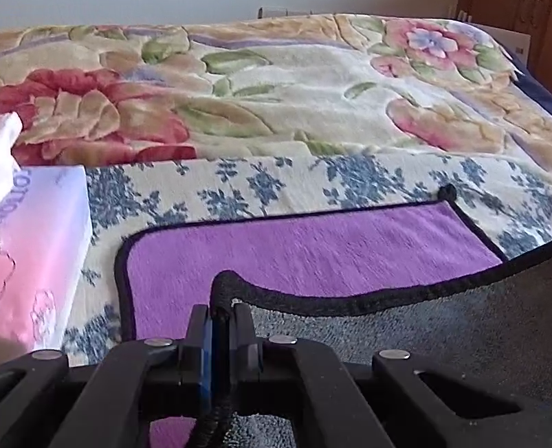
Estimate, in the real 3D scene, the distance from the spot at pixel (239, 165) to the spot at pixel (509, 176).
10.3 in
Estimate, in the real 3D scene, the distance from the spot at pixel (166, 174) to the tissue box at (1, 264).
7.2 in
Estimate, in the real 3D scene, the distance from the floral bedspread at (286, 94) to the towel at (308, 248).
12.0 in
